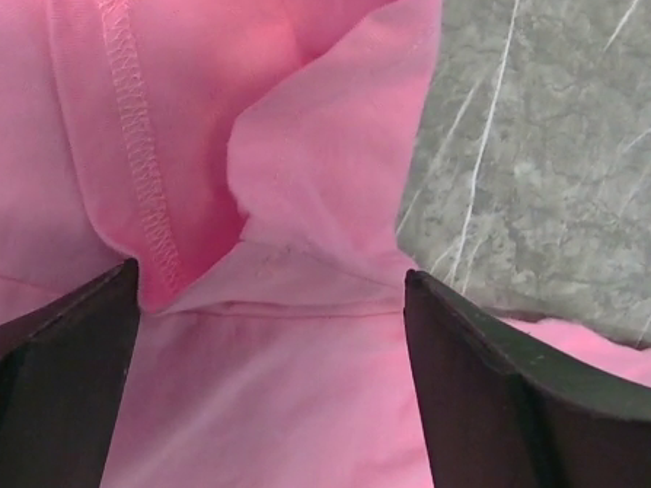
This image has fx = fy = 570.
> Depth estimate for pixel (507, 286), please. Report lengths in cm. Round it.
About 25 centimeters
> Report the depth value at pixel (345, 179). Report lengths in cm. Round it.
About 16 centimeters
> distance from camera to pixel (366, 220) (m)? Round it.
About 0.17 meters
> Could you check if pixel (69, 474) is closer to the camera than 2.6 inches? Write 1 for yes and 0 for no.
0
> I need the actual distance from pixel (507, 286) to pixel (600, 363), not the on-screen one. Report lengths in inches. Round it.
About 3 inches
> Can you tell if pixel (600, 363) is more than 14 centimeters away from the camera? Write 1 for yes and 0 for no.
1
